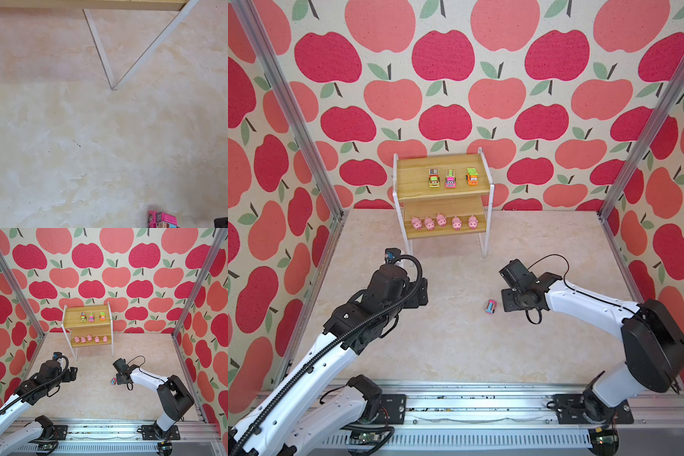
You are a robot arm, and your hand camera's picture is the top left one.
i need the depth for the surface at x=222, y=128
About 55.3cm
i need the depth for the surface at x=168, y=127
About 49.4cm
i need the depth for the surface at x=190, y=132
About 51.0cm
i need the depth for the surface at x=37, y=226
About 30.7cm
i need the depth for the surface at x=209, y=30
About 68.8cm
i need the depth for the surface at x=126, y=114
About 46.1cm
